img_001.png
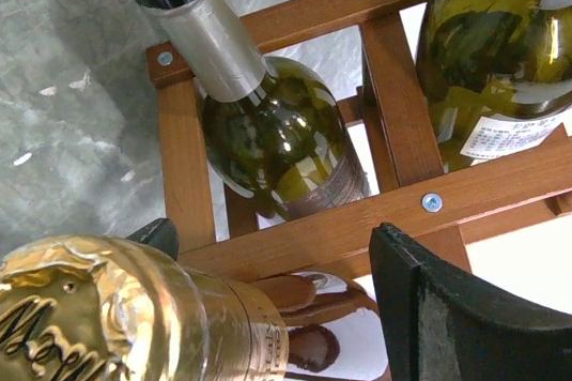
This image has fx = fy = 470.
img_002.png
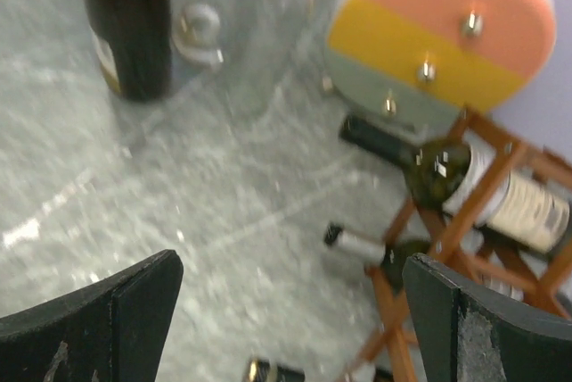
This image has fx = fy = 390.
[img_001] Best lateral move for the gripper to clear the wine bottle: left.
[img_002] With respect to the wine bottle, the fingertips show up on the right side of the frame.
